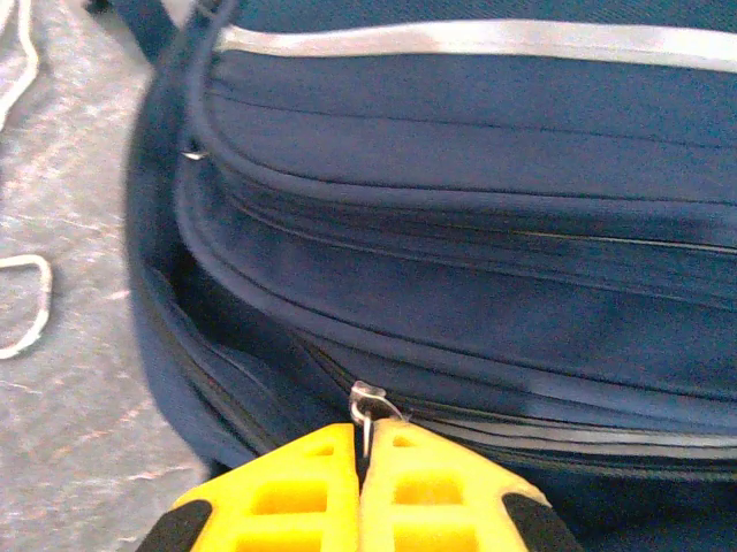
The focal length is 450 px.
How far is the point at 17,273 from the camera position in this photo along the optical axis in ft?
0.679

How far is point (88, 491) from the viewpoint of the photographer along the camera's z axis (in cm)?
17.7

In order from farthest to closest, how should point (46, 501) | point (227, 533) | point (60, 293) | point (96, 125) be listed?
point (96, 125) > point (60, 293) > point (46, 501) > point (227, 533)

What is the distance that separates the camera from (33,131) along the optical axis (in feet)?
0.768

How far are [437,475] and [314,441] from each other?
23 mm

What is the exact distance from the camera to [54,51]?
0.829ft

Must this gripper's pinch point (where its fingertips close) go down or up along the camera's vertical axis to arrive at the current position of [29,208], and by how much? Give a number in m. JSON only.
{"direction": "up", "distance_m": 0.068}

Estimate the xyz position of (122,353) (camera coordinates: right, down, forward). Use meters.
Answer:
(-0.104, 0.033, 0.195)

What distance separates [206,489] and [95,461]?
14.8 centimetres

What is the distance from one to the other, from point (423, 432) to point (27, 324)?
198 mm

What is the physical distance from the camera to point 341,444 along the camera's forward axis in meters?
0.080

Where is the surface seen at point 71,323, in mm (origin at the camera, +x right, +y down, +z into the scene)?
(-129, 21, 200)

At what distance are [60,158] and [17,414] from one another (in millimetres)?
126

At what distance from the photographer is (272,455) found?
0.076m

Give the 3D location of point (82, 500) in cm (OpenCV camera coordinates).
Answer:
(-11.0, 8.8, 17.6)

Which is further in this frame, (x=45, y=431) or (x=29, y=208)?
(x=29, y=208)

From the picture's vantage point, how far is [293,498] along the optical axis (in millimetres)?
73

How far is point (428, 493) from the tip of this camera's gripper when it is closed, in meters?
0.023

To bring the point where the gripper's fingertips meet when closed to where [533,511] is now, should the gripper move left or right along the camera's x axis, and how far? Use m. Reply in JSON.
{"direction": "right", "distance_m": 0.021}

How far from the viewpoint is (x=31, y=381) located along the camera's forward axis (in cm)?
19.1

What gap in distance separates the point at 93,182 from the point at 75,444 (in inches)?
4.89

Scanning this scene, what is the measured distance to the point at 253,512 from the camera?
0.205 ft

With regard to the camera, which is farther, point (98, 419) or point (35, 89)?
point (35, 89)

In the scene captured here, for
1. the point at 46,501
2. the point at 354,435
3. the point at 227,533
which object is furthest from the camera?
the point at 46,501

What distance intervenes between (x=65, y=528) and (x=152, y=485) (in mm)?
34

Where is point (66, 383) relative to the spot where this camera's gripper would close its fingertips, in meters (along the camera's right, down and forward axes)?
(-0.127, 0.011, 0.097)

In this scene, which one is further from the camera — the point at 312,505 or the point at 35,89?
the point at 35,89
